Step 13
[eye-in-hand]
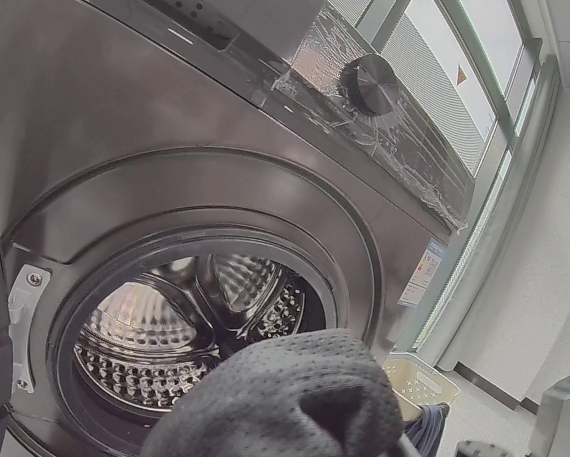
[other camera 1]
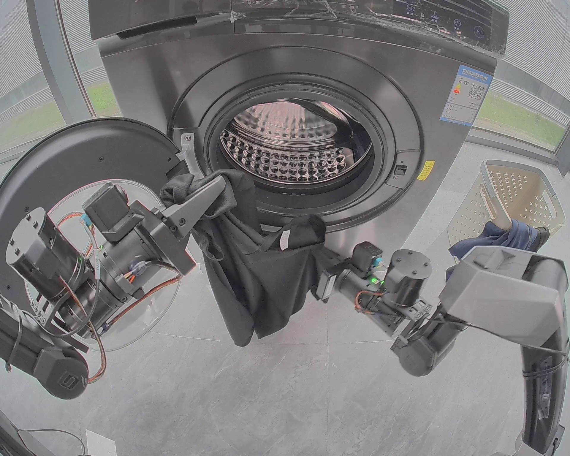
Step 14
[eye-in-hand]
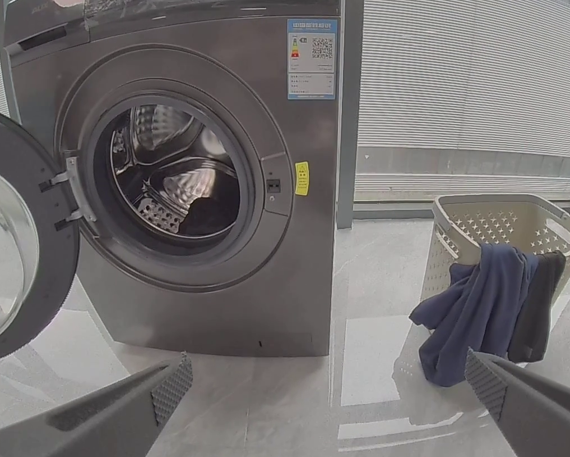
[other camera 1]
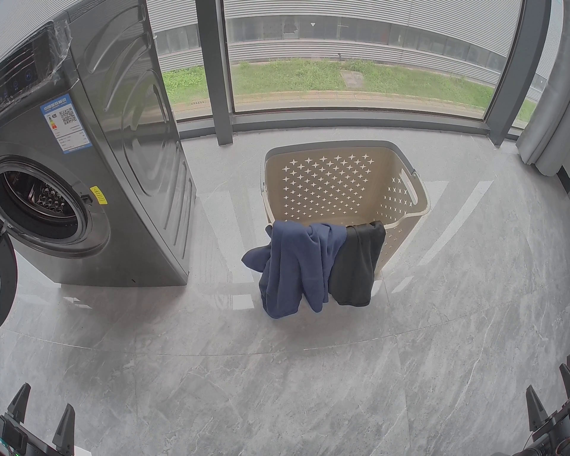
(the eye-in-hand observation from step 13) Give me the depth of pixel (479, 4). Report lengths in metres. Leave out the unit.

1.25

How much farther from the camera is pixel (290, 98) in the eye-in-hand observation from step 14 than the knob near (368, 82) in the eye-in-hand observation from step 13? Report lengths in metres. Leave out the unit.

0.15

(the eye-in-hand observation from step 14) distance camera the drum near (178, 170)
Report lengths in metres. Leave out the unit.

0.76

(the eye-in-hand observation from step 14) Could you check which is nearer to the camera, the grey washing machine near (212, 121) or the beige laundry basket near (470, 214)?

grey washing machine

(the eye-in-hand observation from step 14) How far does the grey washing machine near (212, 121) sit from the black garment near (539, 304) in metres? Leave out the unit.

0.73

